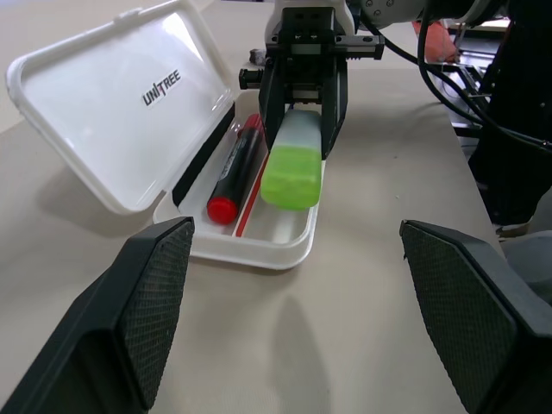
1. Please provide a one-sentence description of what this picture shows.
Two robotic grippers are visible over a pale tabletop, the farther of which is positioned at an open white case containing several items.
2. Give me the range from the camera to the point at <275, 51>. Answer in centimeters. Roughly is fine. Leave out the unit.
22
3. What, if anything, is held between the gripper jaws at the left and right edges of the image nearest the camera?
Nothing; the jaws are open and empty.
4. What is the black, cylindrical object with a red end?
A marker pen.
